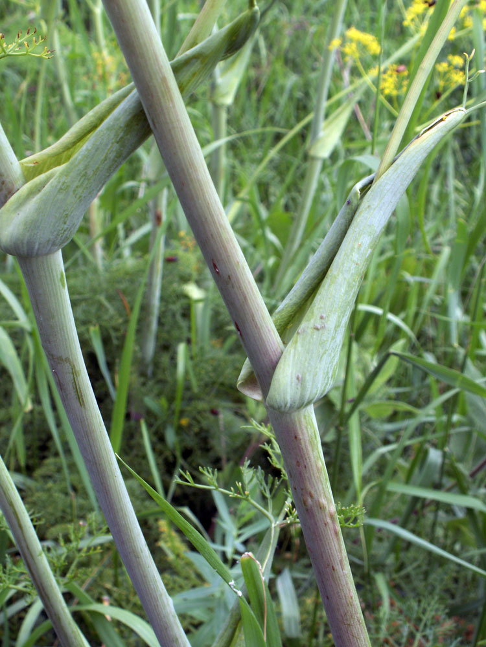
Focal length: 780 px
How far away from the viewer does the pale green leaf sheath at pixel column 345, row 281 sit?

I'd say 33 cm.

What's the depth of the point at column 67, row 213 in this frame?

Around 32 cm.

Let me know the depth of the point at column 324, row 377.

The depth is 33 cm.

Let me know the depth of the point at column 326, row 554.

That's 34 cm.

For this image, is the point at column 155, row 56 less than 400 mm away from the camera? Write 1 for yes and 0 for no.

1

